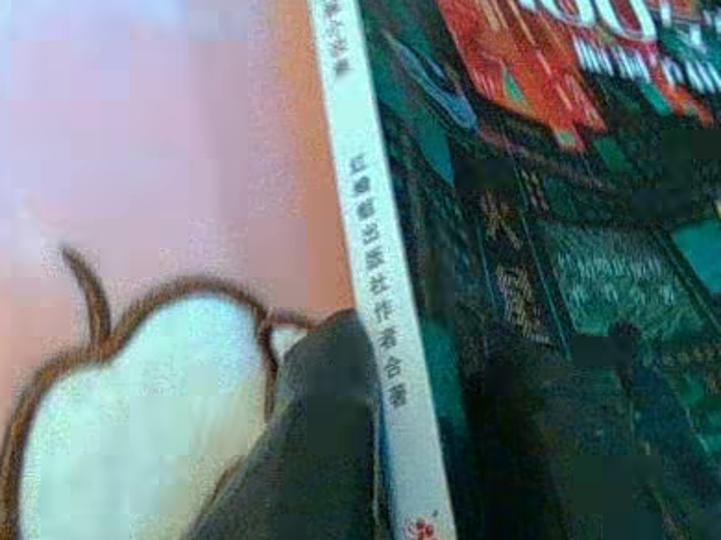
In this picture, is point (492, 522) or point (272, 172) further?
point (272, 172)

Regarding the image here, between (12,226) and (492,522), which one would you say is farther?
(12,226)

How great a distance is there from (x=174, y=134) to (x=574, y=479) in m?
0.094

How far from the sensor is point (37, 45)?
0.145 m

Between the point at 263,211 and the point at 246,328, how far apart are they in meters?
0.021

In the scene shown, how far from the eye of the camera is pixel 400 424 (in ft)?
0.277

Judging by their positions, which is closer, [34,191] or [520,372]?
[520,372]

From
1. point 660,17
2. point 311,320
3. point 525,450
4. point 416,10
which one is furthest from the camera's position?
point 660,17

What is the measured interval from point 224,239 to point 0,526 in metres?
0.050

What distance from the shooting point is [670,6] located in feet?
0.595

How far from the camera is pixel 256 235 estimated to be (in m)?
0.117

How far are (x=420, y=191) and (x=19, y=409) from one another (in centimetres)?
6.3

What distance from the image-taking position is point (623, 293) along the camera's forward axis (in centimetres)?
13.0

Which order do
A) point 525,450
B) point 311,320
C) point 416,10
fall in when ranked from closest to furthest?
point 525,450
point 311,320
point 416,10

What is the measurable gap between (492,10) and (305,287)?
0.082m

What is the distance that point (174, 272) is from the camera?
0.115 meters

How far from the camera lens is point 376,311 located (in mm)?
94

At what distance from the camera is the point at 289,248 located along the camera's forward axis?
0.377ft

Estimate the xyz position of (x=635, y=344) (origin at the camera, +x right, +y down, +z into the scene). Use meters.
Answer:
(0.046, 0.013, 0.126)

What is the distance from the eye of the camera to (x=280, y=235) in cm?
11.6

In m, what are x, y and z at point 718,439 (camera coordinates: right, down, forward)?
(0.058, 0.028, 0.120)

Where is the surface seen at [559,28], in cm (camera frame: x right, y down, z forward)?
(4.3, -5.2, 16.6)

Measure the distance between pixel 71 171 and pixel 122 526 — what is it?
6.2cm
